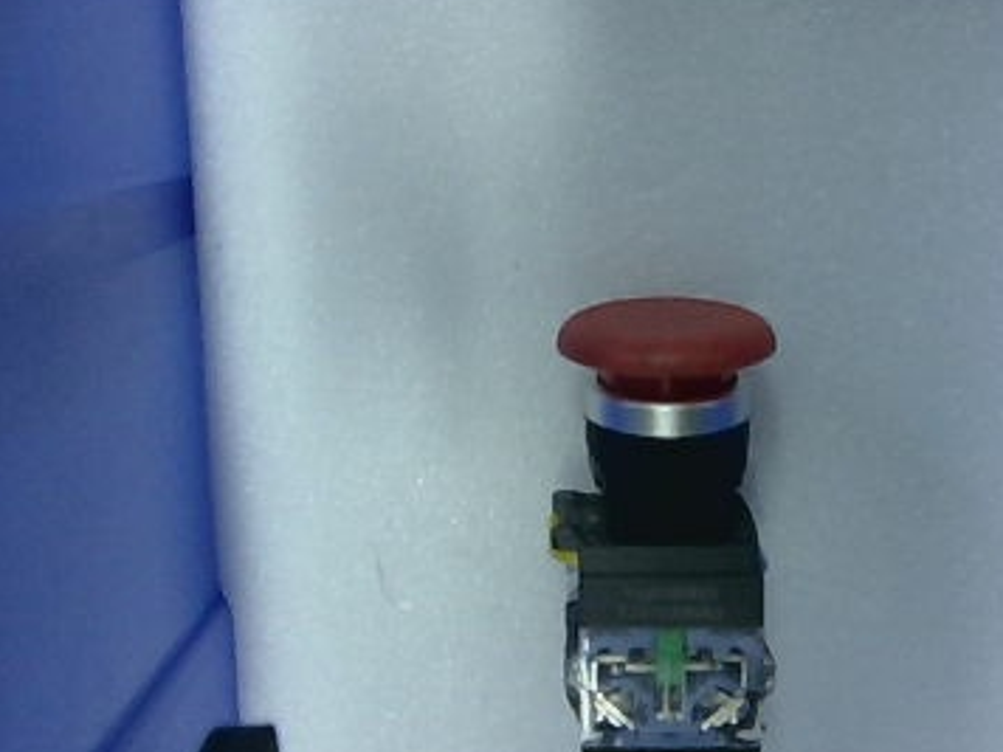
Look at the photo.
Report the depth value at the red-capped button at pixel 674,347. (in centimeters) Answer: 21.5 centimeters
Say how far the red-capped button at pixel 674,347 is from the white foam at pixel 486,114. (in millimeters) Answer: 62 millimeters
